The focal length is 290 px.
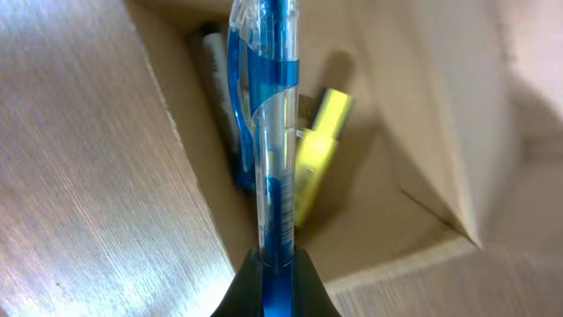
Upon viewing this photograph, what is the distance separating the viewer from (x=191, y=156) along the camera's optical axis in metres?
0.159

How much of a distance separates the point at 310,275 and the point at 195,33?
0.219 meters

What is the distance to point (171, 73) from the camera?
0.564 feet

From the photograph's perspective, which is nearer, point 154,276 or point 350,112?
point 350,112

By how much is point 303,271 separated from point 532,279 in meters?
0.336

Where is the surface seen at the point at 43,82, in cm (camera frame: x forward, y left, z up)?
(24.3, 20.3, 6.5)

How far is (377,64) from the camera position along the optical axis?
24.3 centimetres

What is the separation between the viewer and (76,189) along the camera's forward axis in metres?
0.262

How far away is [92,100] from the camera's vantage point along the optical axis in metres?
0.247

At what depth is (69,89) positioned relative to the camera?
9.63 inches

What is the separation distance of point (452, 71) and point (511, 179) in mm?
117

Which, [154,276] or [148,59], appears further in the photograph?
[154,276]

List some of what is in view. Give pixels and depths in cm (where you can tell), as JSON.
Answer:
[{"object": "clear blue pen", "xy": [267, 132]}, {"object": "yellow highlighter", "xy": [321, 140], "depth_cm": 22.7}]

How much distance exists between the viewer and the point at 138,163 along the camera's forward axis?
0.844 ft

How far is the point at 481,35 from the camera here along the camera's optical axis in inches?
9.42

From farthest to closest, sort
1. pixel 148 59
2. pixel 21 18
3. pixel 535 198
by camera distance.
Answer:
pixel 535 198 → pixel 21 18 → pixel 148 59

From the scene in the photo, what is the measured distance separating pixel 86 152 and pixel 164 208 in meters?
0.085

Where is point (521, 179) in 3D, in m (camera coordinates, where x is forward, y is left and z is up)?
(0.263, -0.226, -0.020)
